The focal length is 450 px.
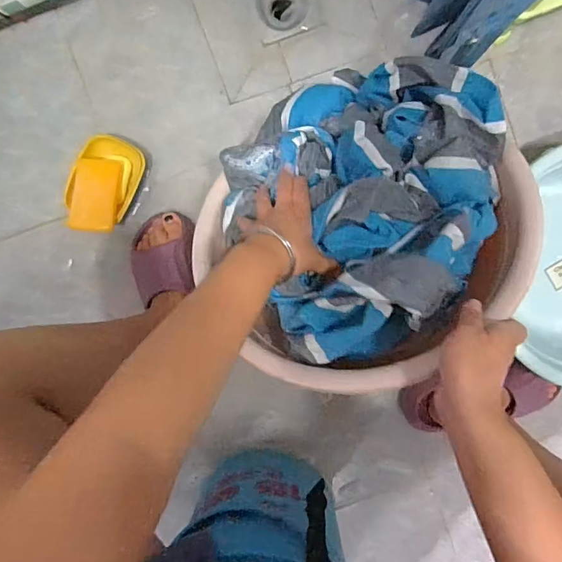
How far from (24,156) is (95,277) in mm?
205

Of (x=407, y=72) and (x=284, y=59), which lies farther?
(x=284, y=59)

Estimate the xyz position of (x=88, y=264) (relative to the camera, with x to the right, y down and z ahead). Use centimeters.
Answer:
(-30.4, -2.8, 72.5)

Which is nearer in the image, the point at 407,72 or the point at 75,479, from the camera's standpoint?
the point at 75,479

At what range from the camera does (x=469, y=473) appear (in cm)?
33.6

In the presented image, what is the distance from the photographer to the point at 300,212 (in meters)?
0.478

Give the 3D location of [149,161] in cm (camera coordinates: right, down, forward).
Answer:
(-20.5, -18.8, 70.2)

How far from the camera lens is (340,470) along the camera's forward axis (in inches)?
29.35

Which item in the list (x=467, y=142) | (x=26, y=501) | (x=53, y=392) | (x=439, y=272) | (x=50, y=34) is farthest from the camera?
(x=50, y=34)

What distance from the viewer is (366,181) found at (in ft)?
1.457

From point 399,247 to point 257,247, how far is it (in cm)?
15.5

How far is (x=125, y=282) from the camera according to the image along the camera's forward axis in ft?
2.429

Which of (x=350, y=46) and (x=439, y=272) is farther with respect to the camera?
(x=350, y=46)

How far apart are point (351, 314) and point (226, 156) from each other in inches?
10.69

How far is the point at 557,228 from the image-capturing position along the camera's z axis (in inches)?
27.64

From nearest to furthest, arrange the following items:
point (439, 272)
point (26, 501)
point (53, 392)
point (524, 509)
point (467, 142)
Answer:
point (26, 501)
point (524, 509)
point (53, 392)
point (439, 272)
point (467, 142)

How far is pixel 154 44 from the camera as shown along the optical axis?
677 mm

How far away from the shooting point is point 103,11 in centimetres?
66.8

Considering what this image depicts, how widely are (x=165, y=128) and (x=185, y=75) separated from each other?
8.8 centimetres

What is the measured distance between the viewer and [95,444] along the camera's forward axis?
0.258 metres

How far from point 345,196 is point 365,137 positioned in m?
0.083

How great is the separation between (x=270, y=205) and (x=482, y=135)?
251mm

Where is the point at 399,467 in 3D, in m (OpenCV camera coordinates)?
(0.195, 0.304, 0.748)
